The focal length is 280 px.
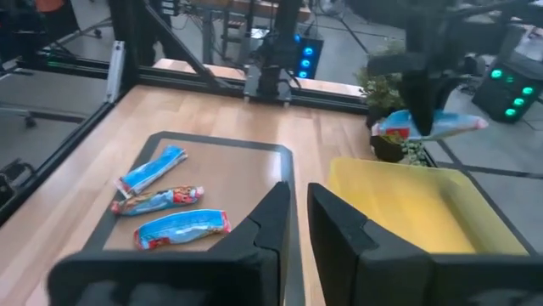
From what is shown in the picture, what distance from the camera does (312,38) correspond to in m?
2.941

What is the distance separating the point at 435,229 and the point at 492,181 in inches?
101.50

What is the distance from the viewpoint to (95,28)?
3.284m

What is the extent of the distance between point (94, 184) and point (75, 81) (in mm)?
2477

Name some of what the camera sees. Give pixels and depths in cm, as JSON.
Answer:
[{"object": "yellow tray", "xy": [407, 204], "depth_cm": 51.7}]

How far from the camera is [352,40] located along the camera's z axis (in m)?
4.726

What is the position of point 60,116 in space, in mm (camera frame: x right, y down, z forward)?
(-1499, -252, 1921)

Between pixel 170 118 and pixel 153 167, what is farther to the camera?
pixel 170 118

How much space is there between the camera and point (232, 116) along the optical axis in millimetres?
678

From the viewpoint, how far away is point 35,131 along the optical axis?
1.757 meters

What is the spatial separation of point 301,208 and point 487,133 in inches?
144.35

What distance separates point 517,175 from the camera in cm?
254.9

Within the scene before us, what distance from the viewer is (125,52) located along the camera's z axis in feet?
2.214

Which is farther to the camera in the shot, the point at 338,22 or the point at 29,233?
the point at 338,22

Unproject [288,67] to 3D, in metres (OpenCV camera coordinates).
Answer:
(0.046, -0.211, 0.686)

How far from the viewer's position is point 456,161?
2584mm

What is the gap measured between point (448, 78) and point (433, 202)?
284 millimetres

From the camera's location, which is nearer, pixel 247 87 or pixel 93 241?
pixel 93 241
